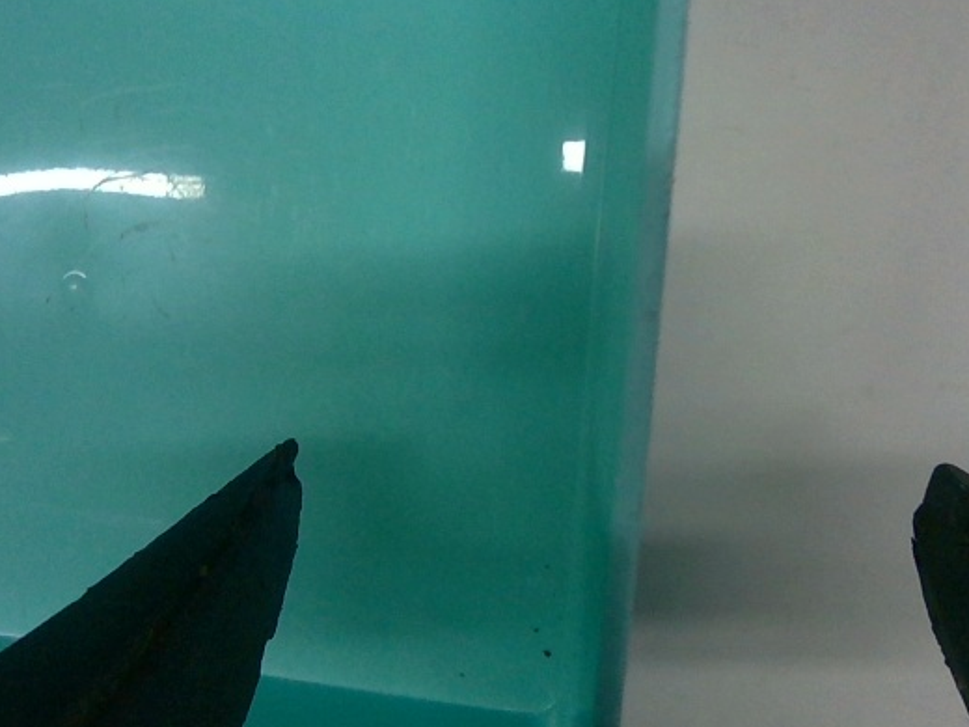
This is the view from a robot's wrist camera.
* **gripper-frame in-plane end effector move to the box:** 7 centimeters left, 2 centimeters up.
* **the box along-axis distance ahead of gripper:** 11 centimeters.
